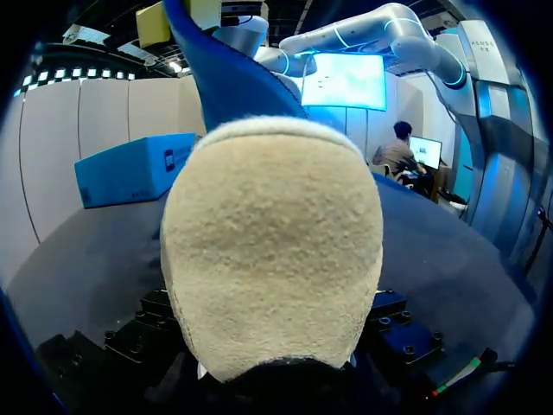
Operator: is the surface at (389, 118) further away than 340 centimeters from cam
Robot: No
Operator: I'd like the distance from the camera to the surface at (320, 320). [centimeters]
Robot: I'd say 4.6 centimeters.
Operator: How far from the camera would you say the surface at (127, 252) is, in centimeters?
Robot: Somewhere near 17.7 centimeters.
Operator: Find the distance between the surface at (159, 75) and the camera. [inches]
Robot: Estimated at 120.0 inches.
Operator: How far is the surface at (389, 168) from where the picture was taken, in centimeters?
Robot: 158.4 centimeters, roughly.
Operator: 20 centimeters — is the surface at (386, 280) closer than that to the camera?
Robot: Yes
